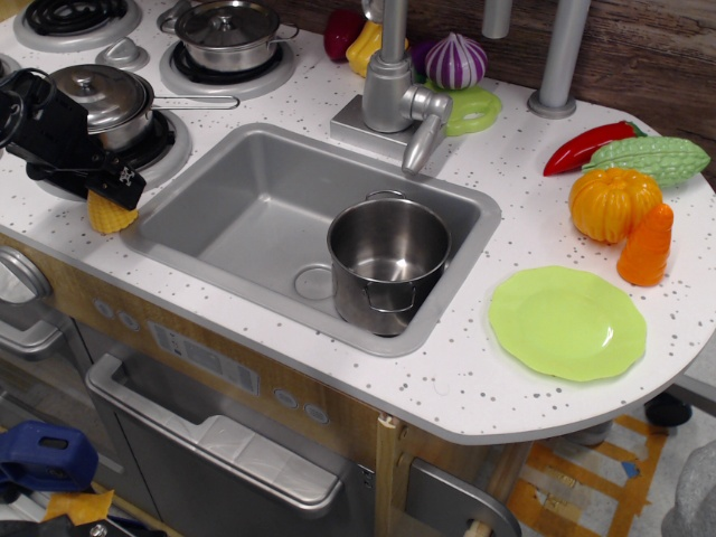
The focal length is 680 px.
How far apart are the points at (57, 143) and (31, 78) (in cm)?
4.4
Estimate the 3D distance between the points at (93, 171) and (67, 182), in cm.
6.2
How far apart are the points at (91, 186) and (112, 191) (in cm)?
1.4
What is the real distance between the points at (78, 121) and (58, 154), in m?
0.028
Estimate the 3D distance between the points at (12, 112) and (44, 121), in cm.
2.1
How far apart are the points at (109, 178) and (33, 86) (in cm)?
7.5
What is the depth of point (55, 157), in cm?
46.0
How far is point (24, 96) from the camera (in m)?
0.437
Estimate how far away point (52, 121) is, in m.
0.453
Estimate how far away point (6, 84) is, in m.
0.448
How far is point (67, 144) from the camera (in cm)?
46.7
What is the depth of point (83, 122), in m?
0.473
